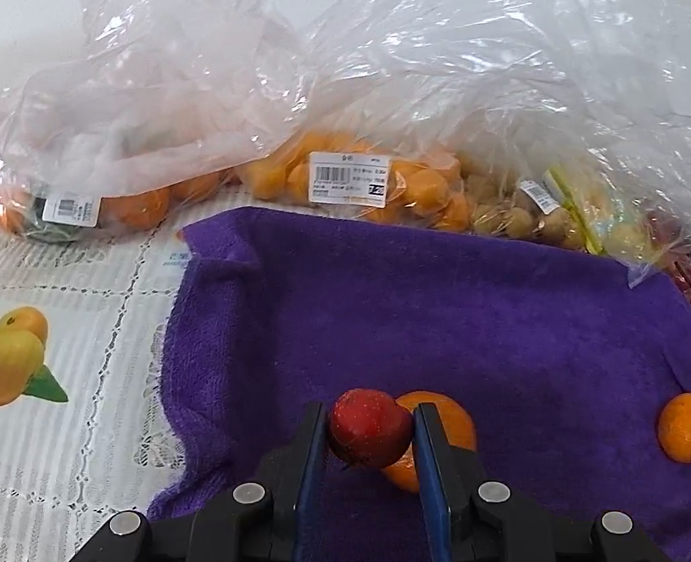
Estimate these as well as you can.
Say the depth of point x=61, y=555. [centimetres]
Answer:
Approximately 10.5 cm.
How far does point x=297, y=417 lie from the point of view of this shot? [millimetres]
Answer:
I'd estimate 170 mm.
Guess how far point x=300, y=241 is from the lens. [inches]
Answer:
About 8.7 in.
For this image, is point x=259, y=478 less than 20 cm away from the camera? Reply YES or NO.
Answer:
YES.
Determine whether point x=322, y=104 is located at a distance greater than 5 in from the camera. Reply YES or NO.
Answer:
YES.
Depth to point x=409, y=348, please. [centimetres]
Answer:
Approximately 21.1 cm.
